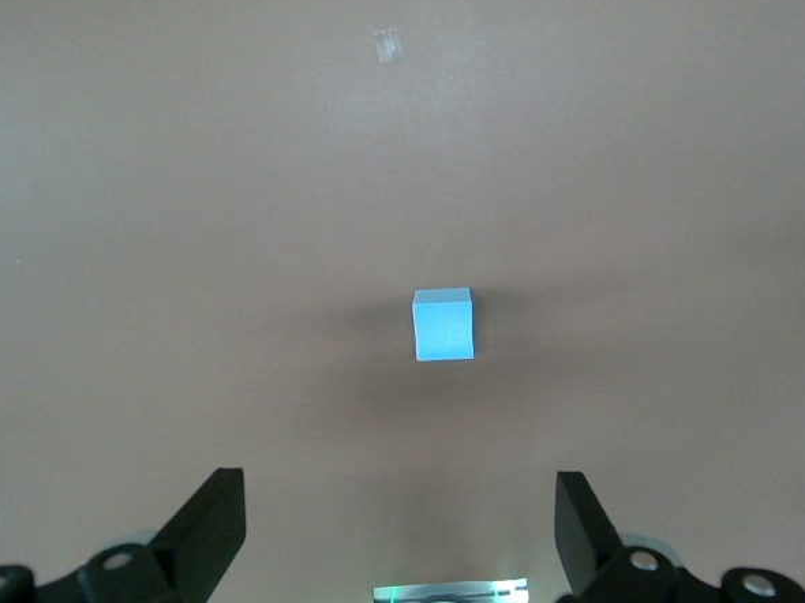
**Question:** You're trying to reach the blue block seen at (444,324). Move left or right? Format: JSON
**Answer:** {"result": "right"}

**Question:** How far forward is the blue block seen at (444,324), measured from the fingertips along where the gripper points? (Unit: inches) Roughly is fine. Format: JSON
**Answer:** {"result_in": 14}

